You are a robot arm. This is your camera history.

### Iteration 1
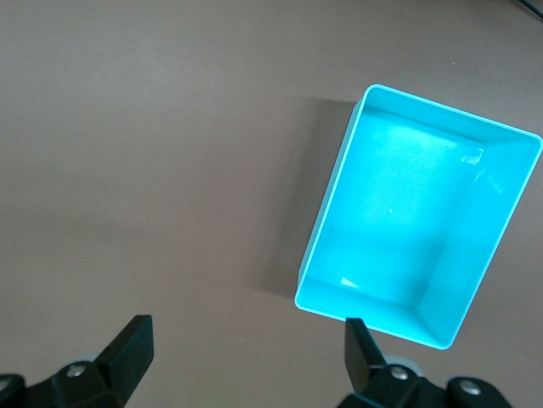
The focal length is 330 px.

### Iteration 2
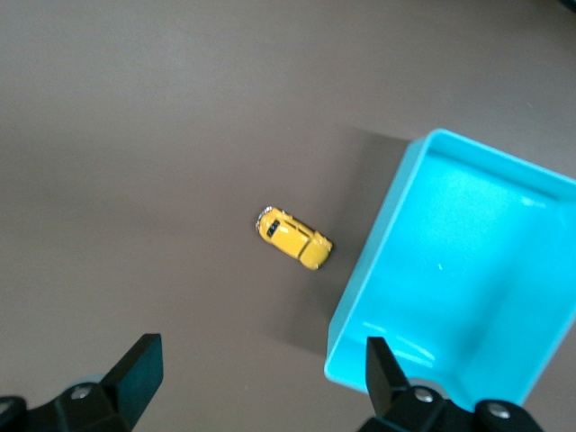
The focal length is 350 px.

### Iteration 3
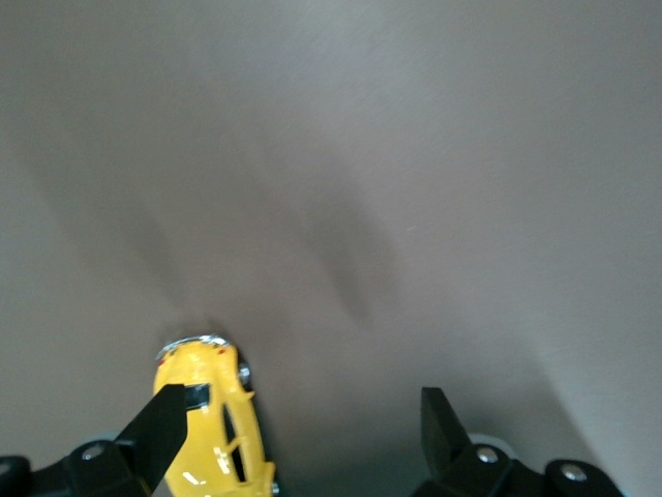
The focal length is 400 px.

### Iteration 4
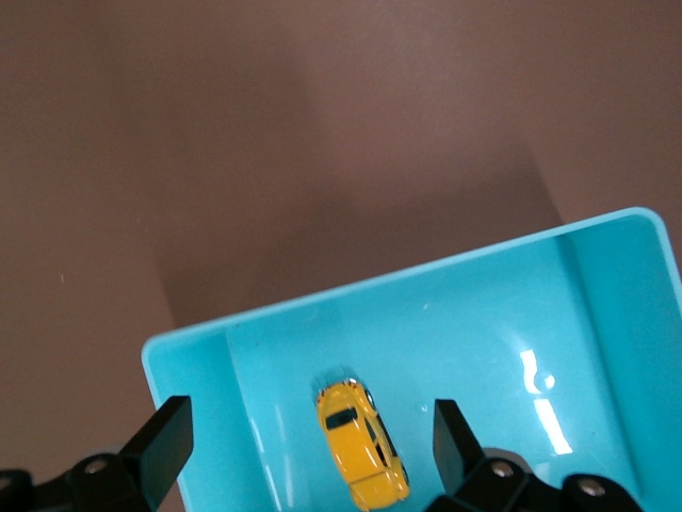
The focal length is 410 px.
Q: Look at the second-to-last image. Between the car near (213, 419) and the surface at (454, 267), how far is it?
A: 13.7 centimeters.
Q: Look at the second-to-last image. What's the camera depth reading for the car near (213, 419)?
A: 19.0 centimeters.
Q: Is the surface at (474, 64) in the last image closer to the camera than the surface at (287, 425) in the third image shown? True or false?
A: False.
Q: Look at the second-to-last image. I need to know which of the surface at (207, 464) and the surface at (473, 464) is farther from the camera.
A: The surface at (207, 464).
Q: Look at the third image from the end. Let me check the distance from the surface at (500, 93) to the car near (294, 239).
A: 32.7 centimeters.
